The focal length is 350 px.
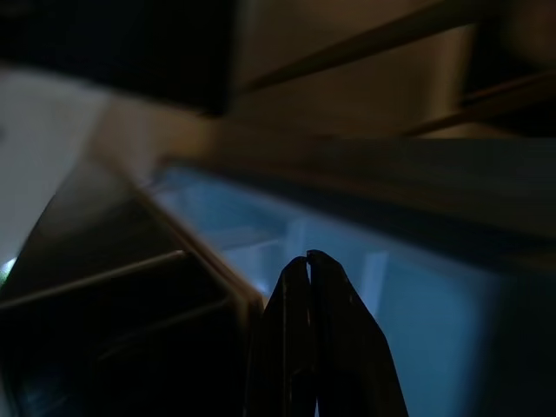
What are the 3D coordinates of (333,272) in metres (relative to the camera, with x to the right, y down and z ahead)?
(0.014, 0.017, 0.088)

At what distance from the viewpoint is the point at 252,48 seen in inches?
36.90

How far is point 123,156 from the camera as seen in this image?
856mm

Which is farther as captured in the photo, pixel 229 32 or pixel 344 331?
pixel 229 32

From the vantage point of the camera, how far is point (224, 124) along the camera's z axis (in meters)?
0.936

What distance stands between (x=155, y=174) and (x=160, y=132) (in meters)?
0.105

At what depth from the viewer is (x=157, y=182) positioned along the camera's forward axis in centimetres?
88.7

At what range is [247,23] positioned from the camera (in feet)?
3.018

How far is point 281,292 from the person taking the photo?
84mm

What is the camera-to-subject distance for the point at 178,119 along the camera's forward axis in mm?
890

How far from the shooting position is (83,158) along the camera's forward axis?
82.7cm

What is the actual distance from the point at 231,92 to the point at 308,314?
90.3 centimetres

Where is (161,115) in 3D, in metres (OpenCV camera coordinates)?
(-0.291, -0.222, 0.874)

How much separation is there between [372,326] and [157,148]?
0.884 m

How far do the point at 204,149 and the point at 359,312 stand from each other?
34.99 inches

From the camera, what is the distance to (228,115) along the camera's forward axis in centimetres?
93.7

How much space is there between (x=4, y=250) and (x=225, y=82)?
0.627 metres

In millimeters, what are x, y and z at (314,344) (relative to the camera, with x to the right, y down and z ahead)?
(7, 29, 72)

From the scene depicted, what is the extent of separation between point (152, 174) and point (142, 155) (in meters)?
0.053

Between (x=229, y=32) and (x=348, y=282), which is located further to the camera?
(x=229, y=32)
